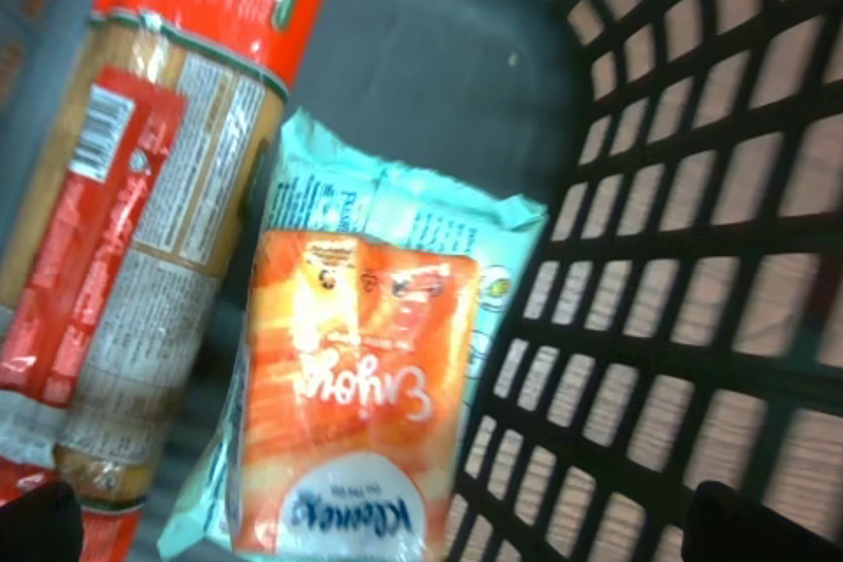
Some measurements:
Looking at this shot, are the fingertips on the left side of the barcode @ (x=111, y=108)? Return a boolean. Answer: false
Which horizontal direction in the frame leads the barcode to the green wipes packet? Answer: right
